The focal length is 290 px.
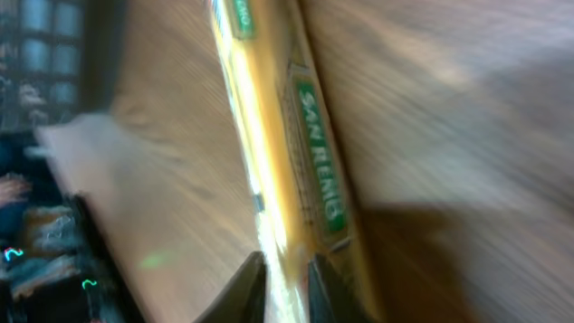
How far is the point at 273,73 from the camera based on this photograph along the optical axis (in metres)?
0.122

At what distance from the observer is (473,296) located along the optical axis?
0.419 ft

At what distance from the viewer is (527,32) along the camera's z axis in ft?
0.359

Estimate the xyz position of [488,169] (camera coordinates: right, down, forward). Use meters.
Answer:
(0.083, 0.003, 0.121)

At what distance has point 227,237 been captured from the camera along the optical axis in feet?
0.751

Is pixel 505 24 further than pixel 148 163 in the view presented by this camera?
No

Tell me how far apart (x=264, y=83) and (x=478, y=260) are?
0.384 feet

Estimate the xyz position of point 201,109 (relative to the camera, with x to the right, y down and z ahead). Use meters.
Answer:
(-0.069, -0.042, 0.236)

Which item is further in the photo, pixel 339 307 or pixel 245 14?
pixel 245 14

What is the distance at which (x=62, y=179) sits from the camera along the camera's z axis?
49.2 cm

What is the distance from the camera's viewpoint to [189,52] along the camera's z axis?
240 millimetres

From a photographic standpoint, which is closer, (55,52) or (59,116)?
(55,52)

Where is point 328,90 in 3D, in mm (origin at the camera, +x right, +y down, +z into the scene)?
(23, -40, 164)

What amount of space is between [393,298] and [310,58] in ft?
0.433

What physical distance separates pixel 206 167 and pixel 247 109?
0.440 feet

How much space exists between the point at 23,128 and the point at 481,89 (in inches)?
14.79

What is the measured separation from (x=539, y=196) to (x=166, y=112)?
26.8 centimetres

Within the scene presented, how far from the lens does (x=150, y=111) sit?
0.288 metres

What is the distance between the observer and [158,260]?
0.992 feet

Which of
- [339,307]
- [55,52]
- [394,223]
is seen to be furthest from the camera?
[55,52]

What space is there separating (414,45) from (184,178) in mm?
207

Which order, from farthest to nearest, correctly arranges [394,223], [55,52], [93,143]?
1. [93,143]
2. [55,52]
3. [394,223]

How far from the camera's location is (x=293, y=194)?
11.4 cm
